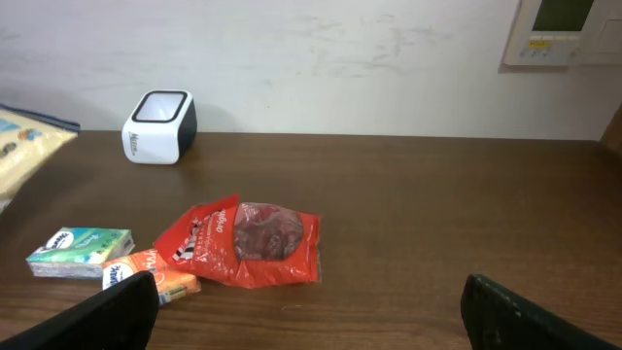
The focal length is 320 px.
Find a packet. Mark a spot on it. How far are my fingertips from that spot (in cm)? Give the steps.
Where the fingertips would meet: at (307, 289), depth ≈ 9.5 cm
Packet: at (178, 283), depth ≈ 27.9 cm
Ahead = object depth - fingertip depth = 27.9 - 9.5 = 18.4 cm
Right of the fingertips ≈ -11.5 cm
Down from the fingertips ≈ 6.2 cm
Distance = √(ahead² + right² + down²) = √(18.4² + (-11.5)² + 6.2²) = 22.6 cm
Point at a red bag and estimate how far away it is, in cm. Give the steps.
Position in the image: (245, 244)
Edge pixels: (172, 225), (317, 261)
Span in pixels = √((317 - 172)² + (261 - 225)²) = 149 px
Physical span ≈ 14.2 cm
Distance from the camera = focal length · physical span / span in pixels = 320 · 14.2 / 149 = 30.5 cm
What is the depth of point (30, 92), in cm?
60.6
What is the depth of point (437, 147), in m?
0.586
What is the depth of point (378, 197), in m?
0.438
